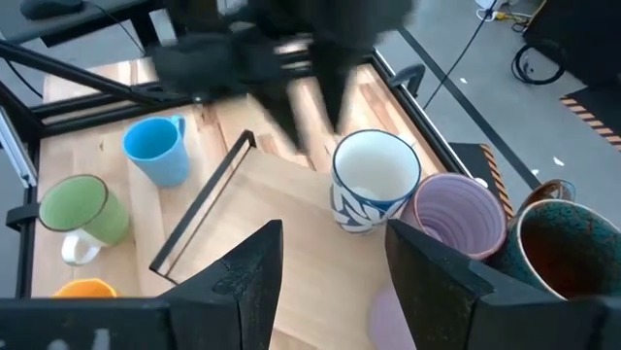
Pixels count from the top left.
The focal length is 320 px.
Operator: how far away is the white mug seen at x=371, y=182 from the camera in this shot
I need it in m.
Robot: 0.298 m
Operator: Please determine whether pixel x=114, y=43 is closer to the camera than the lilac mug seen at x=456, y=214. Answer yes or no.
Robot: no
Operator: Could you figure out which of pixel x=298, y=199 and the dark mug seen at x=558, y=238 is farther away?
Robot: pixel x=298, y=199
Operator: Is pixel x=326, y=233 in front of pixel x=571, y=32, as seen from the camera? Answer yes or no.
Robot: yes
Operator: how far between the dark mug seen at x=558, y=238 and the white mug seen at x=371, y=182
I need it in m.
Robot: 0.198 m
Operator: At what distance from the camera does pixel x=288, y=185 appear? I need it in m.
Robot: 0.414 m
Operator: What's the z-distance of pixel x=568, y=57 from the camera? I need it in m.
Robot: 2.015 m
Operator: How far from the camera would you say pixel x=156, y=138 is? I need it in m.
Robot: 0.542 m
